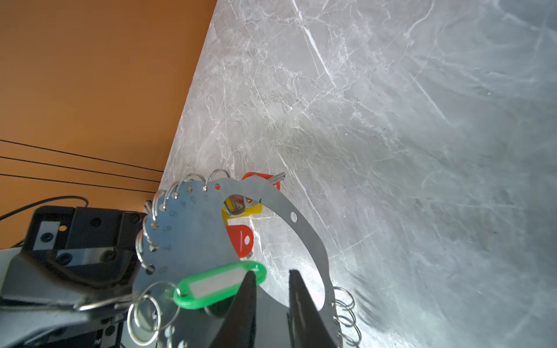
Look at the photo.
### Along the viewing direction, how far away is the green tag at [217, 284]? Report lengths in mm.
99 mm from the camera.

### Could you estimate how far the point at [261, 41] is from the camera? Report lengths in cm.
38.7 cm or so.

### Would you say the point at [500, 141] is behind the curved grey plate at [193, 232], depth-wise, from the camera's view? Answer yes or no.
Yes.

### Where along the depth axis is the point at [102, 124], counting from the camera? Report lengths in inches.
The point at [102, 124] sits about 21.0 in away.

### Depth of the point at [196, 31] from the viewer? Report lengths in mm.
I'd estimate 628 mm.

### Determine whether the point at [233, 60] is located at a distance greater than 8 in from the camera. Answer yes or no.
Yes.

